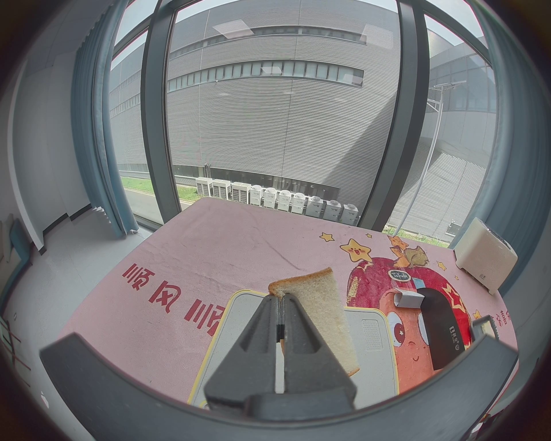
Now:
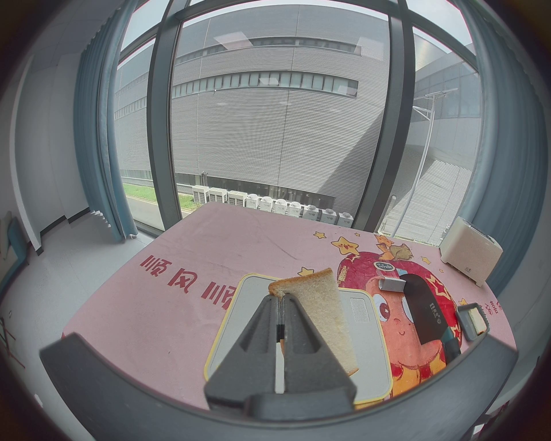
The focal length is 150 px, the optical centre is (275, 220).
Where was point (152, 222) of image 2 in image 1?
[153, 216]
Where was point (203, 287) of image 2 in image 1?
[187, 305]
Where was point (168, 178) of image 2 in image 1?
[166, 173]
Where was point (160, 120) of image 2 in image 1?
[156, 112]
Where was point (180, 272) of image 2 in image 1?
[163, 286]
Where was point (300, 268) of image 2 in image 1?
hidden
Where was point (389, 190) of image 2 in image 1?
[402, 184]
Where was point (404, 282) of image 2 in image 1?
[422, 297]
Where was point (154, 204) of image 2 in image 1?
[154, 199]
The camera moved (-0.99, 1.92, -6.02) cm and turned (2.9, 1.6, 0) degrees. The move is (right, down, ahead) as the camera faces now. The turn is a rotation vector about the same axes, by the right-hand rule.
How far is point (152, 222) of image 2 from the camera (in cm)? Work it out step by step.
Match in image 1: (153, 216)
Lens distortion: too large to triangulate
Depth by eye ~ 144.6 cm
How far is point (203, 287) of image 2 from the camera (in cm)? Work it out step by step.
Match in image 1: (187, 305)
Lens distortion: too large to triangulate
Depth by eye ~ 23.7 cm
